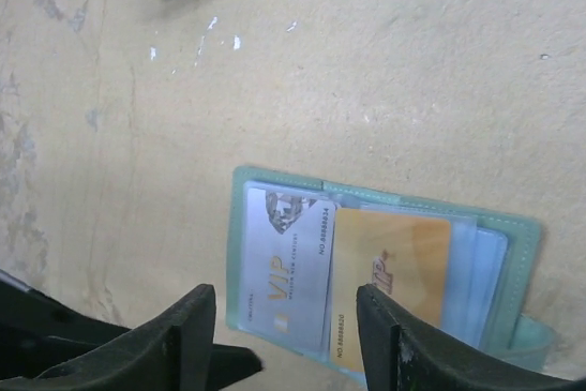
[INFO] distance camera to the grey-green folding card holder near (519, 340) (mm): 180
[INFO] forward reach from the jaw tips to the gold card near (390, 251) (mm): 46
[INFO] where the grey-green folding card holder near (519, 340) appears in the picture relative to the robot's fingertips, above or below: below
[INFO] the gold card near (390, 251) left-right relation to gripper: right
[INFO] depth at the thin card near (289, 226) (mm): 231
